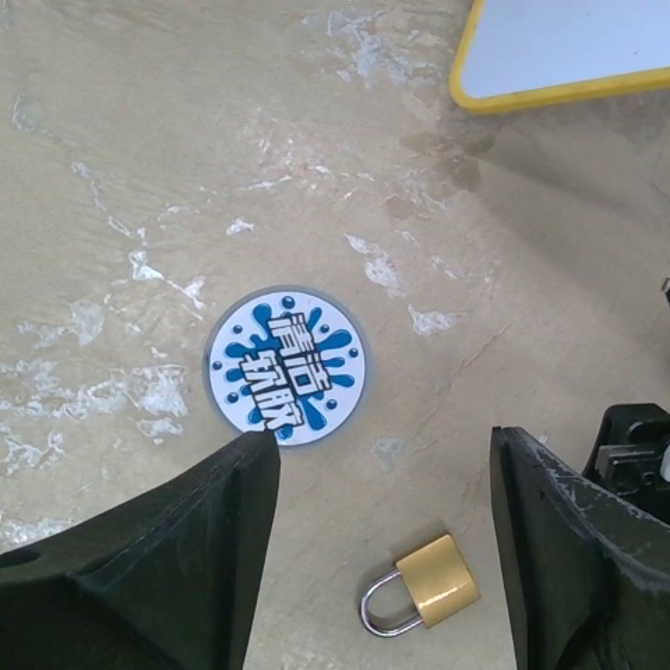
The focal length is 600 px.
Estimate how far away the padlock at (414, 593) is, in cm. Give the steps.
True span ≈ 5.7 cm
Edge pixels: (363, 622), (465, 566)
Span in the image = √((465 - 363)² + (622 - 566)²) = 116 px
Depth = focal length × true span / span in the image = 600 × 5.7 / 116 = 29.5 cm
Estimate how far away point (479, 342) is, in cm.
31.9
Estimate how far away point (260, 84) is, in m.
0.303
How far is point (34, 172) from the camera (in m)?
0.274
